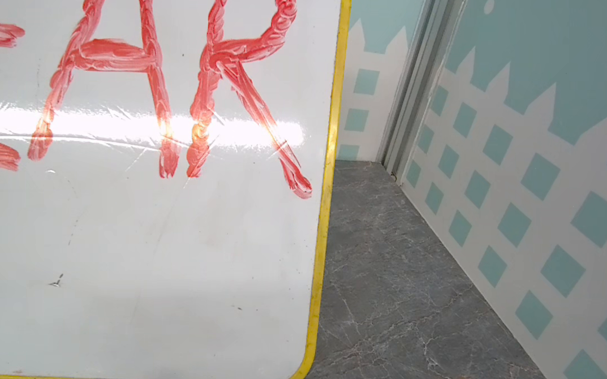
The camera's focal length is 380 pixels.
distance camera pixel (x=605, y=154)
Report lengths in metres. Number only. 0.296
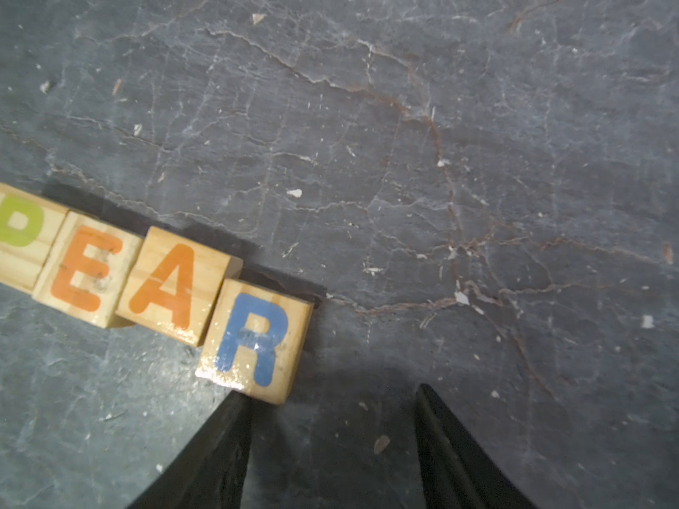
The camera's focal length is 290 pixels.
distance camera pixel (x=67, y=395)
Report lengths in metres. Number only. 0.102
